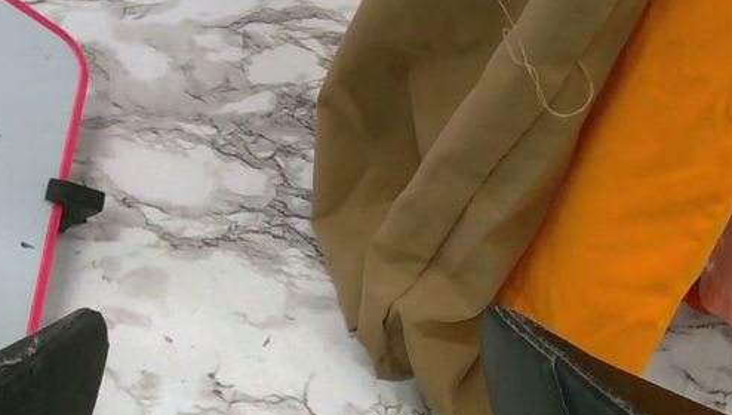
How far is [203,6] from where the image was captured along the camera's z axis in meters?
0.49

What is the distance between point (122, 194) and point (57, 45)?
98 mm

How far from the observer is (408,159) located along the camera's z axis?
37.0 centimetres

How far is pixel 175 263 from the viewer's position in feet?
1.24

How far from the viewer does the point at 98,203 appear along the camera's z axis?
0.35 meters

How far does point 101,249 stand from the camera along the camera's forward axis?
1.230 ft

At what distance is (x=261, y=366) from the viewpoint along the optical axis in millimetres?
351

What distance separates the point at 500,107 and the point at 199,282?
0.22 metres

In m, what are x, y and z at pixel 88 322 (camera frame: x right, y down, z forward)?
(-0.060, 0.025, 0.133)

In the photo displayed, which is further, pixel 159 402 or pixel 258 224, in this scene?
pixel 258 224

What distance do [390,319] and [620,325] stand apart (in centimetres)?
11.1

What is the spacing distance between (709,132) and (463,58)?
11.6cm

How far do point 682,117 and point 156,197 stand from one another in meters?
0.30

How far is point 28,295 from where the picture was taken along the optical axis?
0.32m

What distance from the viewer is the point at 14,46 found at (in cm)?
35.5

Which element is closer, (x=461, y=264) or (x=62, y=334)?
(x=62, y=334)

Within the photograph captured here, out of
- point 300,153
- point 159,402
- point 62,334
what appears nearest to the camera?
point 62,334

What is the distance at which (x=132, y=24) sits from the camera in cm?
47.3

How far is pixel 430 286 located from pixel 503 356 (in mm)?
180

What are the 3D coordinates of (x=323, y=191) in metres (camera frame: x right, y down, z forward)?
(-0.026, -0.009, 0.382)

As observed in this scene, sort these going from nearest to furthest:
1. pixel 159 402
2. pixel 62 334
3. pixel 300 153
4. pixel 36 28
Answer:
pixel 62 334
pixel 159 402
pixel 36 28
pixel 300 153

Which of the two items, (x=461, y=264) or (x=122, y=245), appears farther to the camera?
(x=122, y=245)

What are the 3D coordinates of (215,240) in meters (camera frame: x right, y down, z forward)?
(-0.092, 0.021, 0.388)
